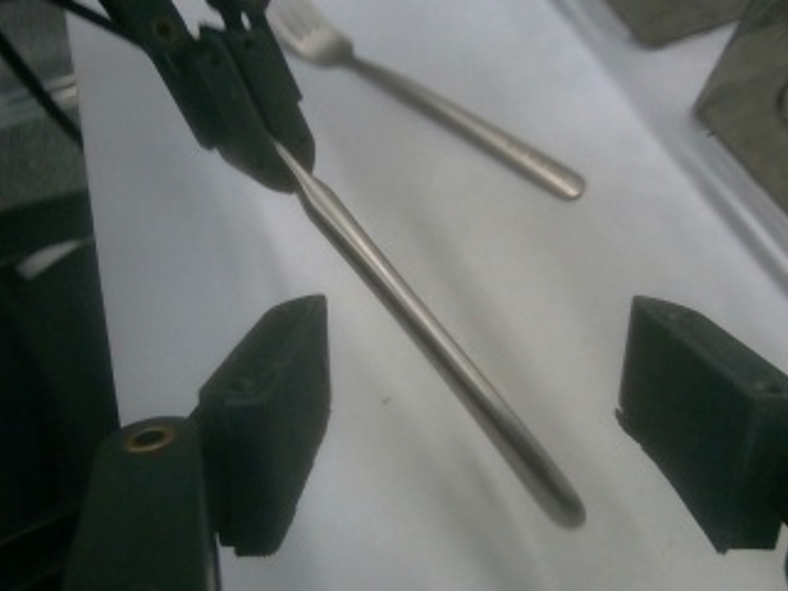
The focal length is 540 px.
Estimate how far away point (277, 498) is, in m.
0.07
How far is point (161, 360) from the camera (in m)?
0.20
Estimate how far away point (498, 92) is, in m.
0.25
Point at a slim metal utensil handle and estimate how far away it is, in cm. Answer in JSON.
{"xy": [528, 459], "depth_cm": 17.7}
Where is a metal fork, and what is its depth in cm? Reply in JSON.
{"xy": [299, 23], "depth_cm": 27.3}
